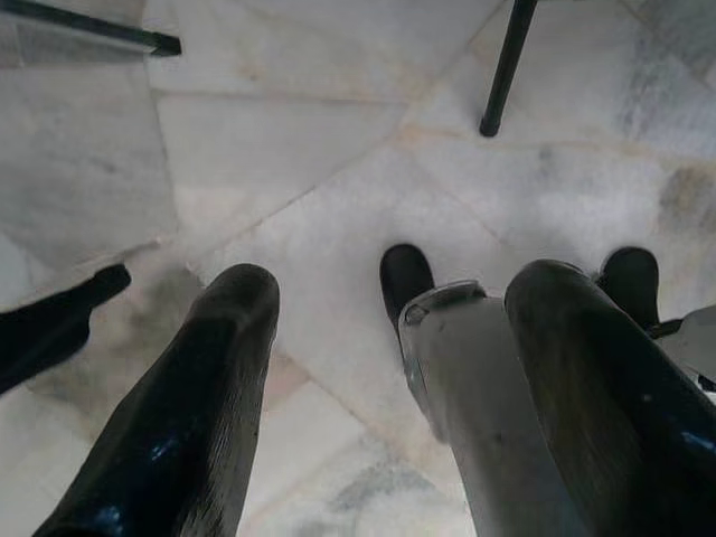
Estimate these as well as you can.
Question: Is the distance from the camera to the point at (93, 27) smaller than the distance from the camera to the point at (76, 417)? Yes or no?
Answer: yes

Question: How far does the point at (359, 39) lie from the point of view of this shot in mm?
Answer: 560 mm

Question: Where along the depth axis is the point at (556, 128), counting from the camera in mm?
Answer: 569 mm

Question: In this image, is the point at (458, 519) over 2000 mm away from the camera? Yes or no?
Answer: no

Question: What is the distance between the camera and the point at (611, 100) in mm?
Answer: 564 mm

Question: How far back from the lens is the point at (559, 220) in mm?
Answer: 583 mm

